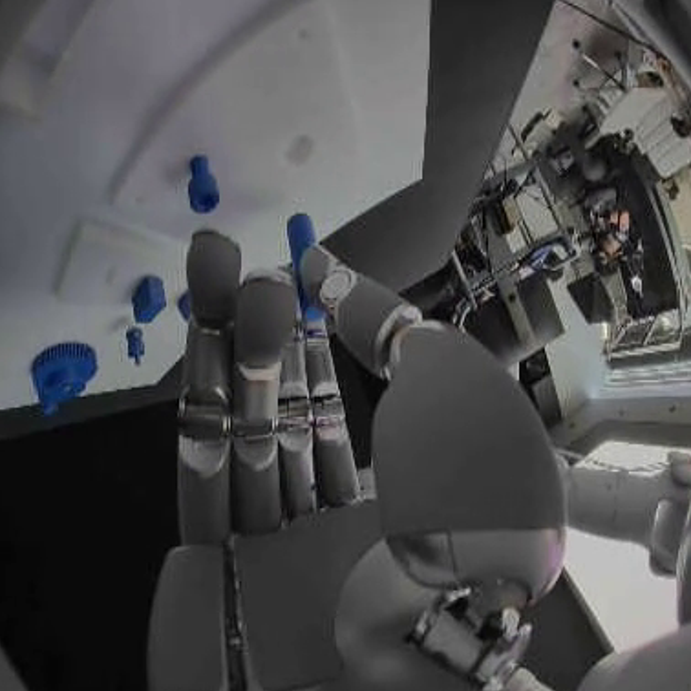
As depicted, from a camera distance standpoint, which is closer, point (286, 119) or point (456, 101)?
point (286, 119)

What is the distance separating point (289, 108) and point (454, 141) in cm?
14.9

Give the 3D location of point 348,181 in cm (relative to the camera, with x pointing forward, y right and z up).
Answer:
(16.6, 0.1, 9.6)

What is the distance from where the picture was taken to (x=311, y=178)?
0.473 feet

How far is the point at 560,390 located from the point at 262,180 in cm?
429.3

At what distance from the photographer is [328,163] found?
140 mm

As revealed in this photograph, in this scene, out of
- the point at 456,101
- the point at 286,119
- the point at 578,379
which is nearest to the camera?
the point at 286,119

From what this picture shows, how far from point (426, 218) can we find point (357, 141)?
18.9cm

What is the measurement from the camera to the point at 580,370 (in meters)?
2.589

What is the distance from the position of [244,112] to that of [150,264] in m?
0.098

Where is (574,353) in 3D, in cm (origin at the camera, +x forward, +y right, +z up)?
(263.4, 332.7, -5.1)

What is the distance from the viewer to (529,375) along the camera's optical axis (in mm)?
3170

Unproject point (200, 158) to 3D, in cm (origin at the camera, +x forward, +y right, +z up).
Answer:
(8.8, -6.5, 6.8)

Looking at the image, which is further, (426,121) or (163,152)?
(426,121)

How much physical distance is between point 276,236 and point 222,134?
0.097 m

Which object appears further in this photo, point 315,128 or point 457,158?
point 457,158

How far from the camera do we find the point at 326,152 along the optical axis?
13.1cm

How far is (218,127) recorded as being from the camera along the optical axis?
0.083m

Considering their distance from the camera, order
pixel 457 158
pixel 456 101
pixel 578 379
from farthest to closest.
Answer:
pixel 578 379 → pixel 457 158 → pixel 456 101

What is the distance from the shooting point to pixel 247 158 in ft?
0.349

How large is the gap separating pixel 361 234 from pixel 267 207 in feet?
0.432

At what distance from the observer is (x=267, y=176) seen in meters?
0.124

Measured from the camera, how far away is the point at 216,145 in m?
0.090
